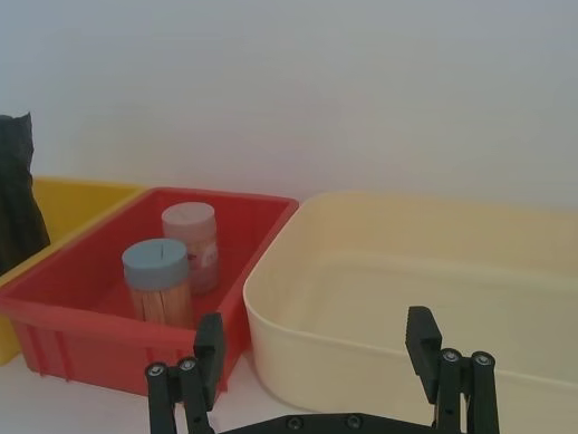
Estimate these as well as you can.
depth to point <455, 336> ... 0.360 metres.
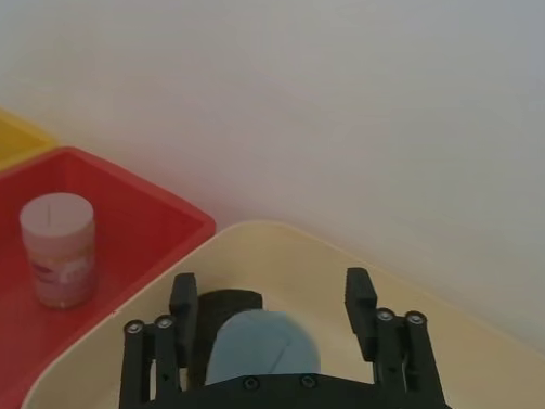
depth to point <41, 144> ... 0.396 metres.
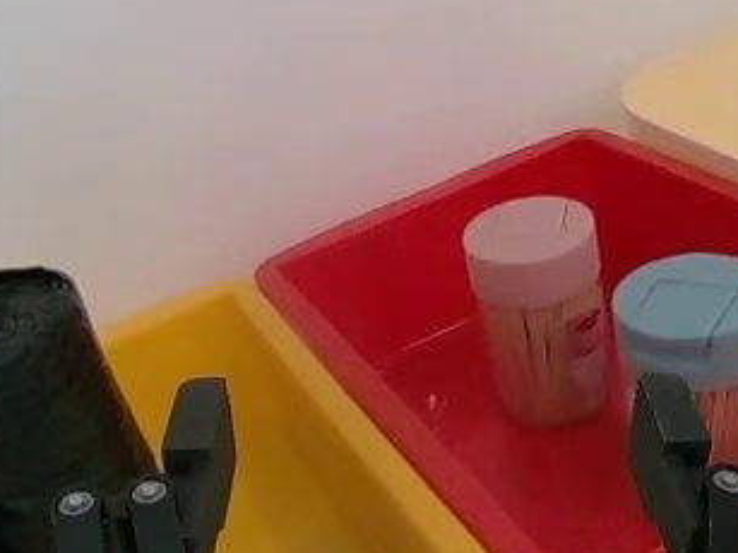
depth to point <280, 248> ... 0.466 metres.
